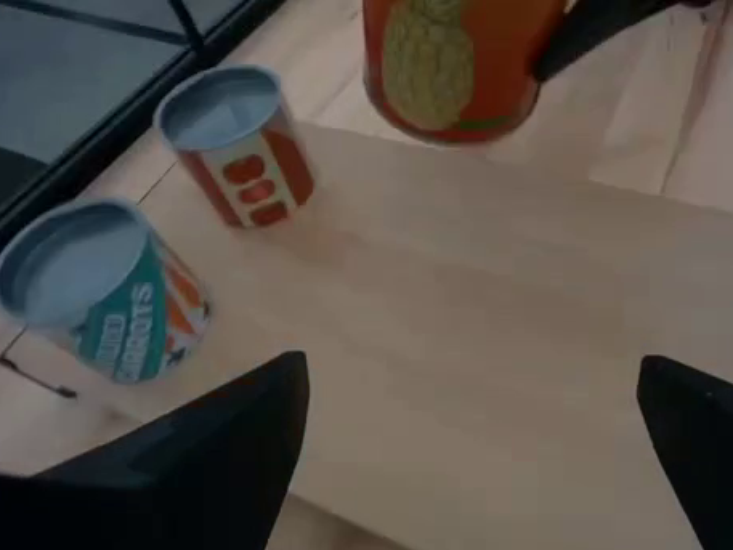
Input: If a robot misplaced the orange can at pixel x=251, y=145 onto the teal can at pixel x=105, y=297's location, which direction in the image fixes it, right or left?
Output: right
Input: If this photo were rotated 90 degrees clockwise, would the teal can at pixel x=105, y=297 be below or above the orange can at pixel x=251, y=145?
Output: above
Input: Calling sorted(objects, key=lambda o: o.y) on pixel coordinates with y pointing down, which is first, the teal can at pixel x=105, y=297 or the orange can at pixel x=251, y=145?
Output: the orange can
